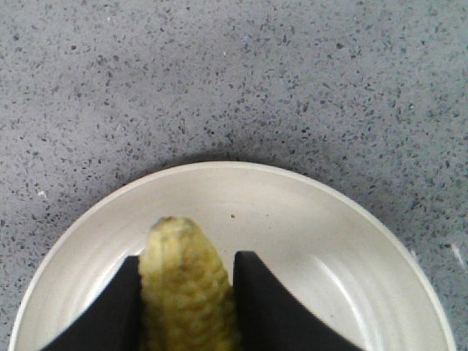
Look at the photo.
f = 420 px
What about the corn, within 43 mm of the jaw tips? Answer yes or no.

Yes

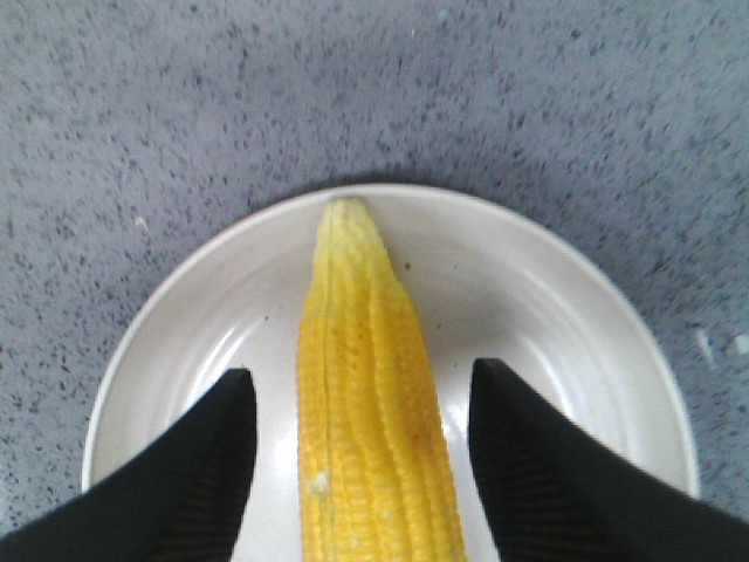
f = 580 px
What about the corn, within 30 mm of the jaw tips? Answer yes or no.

No

